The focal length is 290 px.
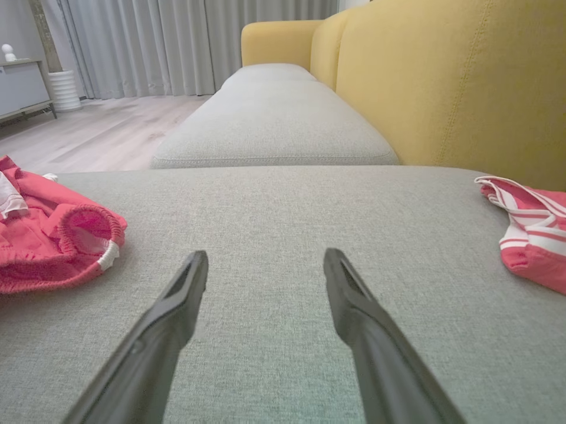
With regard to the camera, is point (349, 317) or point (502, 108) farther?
point (502, 108)

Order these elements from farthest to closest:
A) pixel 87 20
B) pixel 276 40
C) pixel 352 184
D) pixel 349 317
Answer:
pixel 87 20
pixel 276 40
pixel 352 184
pixel 349 317

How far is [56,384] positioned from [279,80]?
145.6 centimetres

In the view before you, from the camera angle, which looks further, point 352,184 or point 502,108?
point 502,108

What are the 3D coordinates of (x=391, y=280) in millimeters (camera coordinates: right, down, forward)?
(82, 52, 223)

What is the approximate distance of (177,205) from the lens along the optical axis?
31.0 cm

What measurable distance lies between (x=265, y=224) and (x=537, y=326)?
216 millimetres

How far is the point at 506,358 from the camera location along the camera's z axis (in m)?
0.17

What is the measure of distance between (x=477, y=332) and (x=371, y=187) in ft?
0.69

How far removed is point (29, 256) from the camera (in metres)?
0.18

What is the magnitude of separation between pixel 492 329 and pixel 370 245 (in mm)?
103

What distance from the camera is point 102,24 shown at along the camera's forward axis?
10.242ft

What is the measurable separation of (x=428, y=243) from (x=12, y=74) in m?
3.05

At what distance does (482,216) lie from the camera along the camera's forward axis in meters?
0.32

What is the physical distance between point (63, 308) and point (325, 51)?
1940mm

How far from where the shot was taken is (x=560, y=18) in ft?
1.50

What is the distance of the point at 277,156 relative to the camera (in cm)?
60.6

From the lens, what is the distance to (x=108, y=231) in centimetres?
22.0

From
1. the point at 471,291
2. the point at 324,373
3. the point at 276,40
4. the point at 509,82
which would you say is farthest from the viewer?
the point at 276,40

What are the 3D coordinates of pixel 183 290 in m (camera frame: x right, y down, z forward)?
(-0.030, 0.023, 0.084)

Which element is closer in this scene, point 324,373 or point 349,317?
point 349,317

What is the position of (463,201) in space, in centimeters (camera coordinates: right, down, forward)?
(20.5, -1.1, 34.5)

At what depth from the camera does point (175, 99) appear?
3.23 metres
